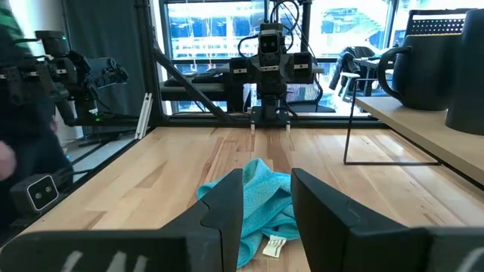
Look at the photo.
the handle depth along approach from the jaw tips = 282 millimeters
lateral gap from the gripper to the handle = 214 millimeters right
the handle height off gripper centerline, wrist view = 49 millimeters up
